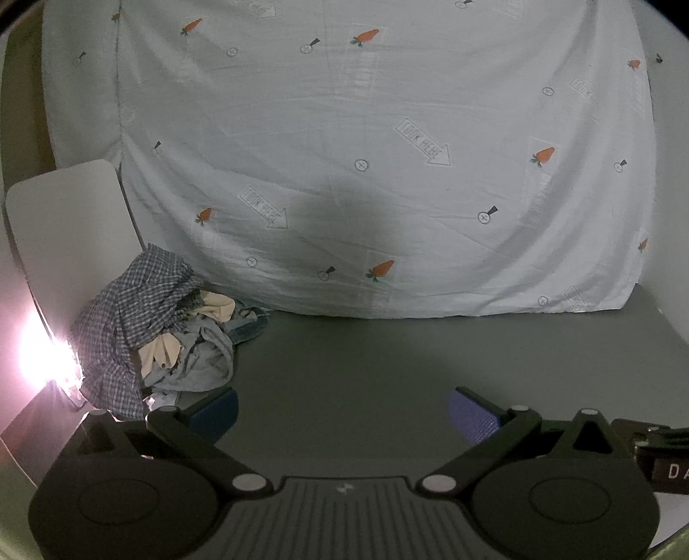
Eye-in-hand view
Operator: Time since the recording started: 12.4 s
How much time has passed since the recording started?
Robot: 12.4 seconds have passed since the recording started.
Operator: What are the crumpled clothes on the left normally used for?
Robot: wearing
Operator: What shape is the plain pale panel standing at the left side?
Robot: It is roughly a rectangle with rounded corners.
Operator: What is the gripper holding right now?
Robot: nothing
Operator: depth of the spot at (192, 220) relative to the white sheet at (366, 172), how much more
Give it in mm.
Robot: Close to 103 mm.
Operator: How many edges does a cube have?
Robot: 12 edges
